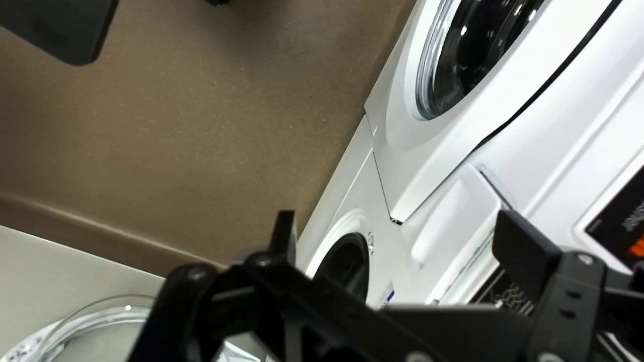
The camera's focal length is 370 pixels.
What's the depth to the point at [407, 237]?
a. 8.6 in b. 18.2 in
b
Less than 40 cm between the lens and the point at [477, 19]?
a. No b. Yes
a
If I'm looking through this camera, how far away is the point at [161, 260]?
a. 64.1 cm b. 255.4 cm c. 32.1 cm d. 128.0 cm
d
